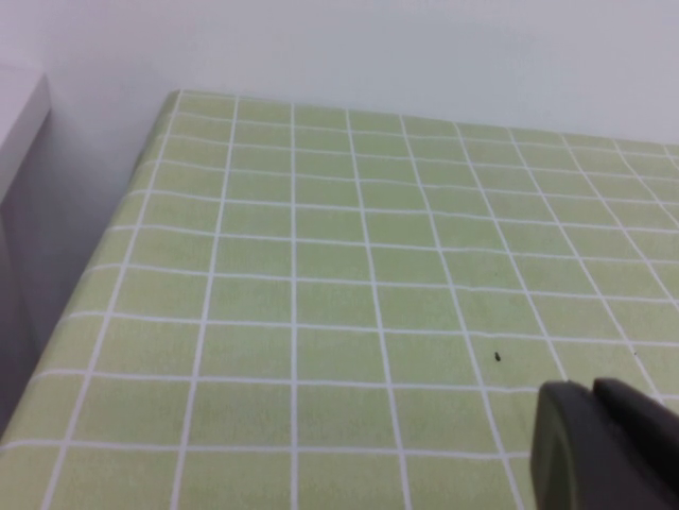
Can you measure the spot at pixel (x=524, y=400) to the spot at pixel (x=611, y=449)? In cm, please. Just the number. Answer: 24.8
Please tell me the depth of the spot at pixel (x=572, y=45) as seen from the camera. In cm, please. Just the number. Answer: 52.5
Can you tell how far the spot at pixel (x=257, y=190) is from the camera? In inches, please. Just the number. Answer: 17.2
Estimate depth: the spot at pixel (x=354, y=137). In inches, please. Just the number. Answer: 20.4
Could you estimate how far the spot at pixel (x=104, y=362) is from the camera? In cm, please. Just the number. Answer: 30.1
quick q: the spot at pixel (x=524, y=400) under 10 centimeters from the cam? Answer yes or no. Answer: no
